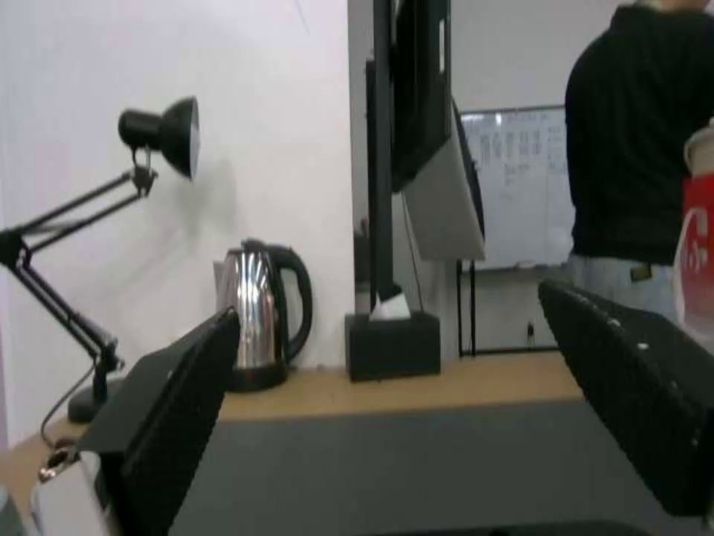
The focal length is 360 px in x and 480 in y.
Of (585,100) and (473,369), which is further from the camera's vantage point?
(585,100)

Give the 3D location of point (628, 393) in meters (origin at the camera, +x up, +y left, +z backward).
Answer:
(-0.020, -0.062, -0.081)

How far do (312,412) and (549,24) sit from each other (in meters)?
2.873

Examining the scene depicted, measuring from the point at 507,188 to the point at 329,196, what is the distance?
81.22 inches

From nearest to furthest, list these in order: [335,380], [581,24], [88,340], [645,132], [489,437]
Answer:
[489,437] → [88,340] → [335,380] → [645,132] → [581,24]

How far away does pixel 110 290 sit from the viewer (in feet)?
2.625

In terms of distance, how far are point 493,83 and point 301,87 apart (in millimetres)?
2264

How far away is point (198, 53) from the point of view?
782 mm

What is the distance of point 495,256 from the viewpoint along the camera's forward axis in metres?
2.573

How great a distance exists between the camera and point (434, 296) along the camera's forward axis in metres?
2.849

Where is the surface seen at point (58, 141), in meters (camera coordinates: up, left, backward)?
(0.217, 0.651, -0.786)

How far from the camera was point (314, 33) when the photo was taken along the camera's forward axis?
79.1 centimetres

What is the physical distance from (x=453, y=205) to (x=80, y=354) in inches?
58.07

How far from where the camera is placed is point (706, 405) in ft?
0.210

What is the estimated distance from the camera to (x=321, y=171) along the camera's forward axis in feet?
2.645

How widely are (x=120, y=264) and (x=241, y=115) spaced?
36.4cm

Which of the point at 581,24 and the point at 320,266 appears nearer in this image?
the point at 320,266

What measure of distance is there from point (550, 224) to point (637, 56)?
5.312ft

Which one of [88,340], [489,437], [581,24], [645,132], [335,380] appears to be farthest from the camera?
[581,24]

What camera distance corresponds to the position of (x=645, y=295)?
1.022 metres

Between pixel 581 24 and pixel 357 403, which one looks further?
pixel 581 24

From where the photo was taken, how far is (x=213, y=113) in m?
0.792

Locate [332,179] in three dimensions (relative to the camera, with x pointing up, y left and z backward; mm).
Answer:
(155, 50, -808)
